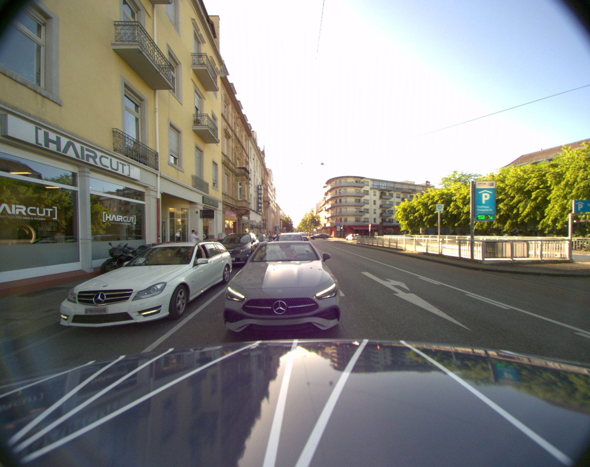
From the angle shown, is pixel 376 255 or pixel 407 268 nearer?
pixel 407 268

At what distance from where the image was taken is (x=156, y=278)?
4.03 m

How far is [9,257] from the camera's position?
16.6 feet

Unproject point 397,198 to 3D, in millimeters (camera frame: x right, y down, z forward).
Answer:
(33925, -12218, 69020)

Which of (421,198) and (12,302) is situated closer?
(12,302)

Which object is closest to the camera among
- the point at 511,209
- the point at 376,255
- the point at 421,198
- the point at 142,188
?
the point at 142,188

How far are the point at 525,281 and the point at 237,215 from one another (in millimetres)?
22500

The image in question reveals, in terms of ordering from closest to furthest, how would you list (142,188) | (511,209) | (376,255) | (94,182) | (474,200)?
(94,182), (142,188), (474,200), (376,255), (511,209)

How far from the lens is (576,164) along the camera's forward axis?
1385cm

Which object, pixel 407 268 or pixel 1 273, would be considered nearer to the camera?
pixel 1 273

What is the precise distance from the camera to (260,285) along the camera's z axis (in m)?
3.22

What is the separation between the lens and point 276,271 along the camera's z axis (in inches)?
156

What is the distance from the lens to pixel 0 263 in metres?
4.88

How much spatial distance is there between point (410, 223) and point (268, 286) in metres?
34.3

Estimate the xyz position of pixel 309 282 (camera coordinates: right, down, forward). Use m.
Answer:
(0.22, 0.75, 3.35)

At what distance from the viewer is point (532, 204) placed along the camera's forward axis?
16.8 metres

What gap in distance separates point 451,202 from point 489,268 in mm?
21472

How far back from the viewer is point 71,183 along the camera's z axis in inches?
258

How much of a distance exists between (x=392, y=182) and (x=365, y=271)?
6771cm

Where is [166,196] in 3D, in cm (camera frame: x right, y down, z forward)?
(-691, -209, 1107)

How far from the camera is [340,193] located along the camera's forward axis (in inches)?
2375

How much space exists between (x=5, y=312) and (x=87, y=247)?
277cm

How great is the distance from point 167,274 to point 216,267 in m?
1.75
